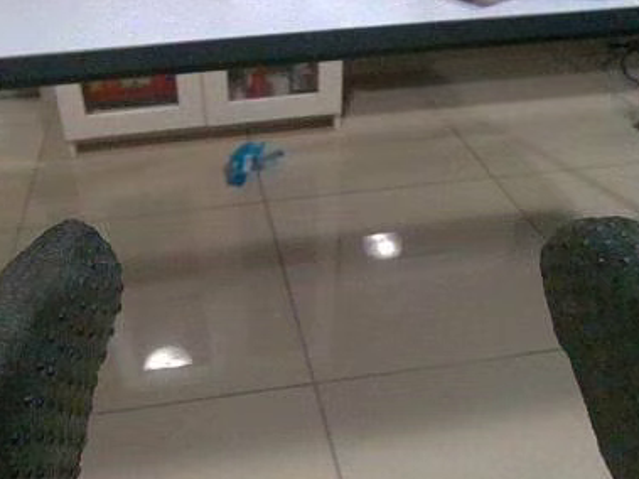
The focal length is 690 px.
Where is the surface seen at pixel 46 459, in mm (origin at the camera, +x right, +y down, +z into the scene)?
(-29, 23, 72)

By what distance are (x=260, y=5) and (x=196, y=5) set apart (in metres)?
0.047

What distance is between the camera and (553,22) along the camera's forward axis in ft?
1.564

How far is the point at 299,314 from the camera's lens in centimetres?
122.7

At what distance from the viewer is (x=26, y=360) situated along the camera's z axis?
0.228ft

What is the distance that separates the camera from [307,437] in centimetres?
102.7

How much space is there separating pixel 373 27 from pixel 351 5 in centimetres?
4.2

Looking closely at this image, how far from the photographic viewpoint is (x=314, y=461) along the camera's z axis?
0.993m

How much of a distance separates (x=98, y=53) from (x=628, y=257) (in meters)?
0.399

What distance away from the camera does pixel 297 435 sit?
1029 millimetres

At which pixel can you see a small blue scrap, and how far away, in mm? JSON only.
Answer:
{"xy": [248, 164], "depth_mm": 1547}

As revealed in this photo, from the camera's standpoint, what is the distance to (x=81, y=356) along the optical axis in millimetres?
86

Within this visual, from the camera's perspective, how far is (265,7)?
47.9 cm

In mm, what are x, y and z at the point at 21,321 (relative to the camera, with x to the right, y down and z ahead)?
(-32, 9, 72)
